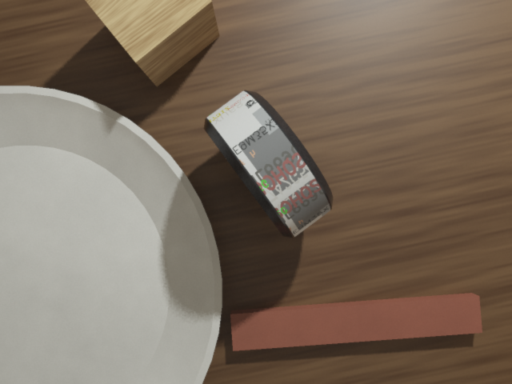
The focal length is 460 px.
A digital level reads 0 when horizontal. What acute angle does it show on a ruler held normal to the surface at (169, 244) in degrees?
66 deg

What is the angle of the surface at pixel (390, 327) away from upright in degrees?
90 deg

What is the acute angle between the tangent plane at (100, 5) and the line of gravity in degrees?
90 deg

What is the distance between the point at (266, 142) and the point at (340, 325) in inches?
6 in

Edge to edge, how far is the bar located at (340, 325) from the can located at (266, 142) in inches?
2 in

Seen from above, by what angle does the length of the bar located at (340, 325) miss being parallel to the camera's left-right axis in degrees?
4 deg

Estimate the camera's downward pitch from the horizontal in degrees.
89 deg

